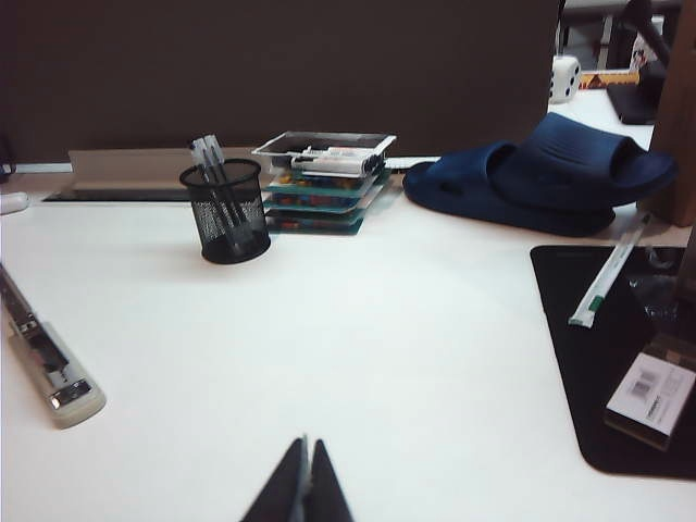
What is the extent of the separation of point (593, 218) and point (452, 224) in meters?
0.156

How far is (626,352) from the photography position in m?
0.387

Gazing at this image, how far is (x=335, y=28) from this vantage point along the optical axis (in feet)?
2.341

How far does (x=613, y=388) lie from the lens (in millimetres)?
356

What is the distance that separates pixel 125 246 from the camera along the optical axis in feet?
2.102

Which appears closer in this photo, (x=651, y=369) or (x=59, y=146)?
(x=651, y=369)

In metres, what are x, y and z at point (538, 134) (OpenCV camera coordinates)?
(0.206, -0.139, 0.554)

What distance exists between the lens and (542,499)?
0.955 ft

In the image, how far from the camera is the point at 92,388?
0.396 meters

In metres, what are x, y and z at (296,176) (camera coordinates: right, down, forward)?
(-0.077, -0.111, 0.661)

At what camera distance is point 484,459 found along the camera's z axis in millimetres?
318

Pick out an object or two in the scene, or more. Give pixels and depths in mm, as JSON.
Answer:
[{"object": "stapler", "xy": [44, 369], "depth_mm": 420}, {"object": "black mat", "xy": [620, 359], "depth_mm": 382}]

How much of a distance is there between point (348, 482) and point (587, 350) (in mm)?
216

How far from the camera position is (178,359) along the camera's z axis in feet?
1.416

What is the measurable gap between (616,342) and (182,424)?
34.3cm

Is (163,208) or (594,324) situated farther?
(163,208)

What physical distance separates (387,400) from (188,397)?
156 millimetres

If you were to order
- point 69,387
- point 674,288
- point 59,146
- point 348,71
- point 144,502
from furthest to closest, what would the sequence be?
point 59,146 → point 348,71 → point 674,288 → point 69,387 → point 144,502
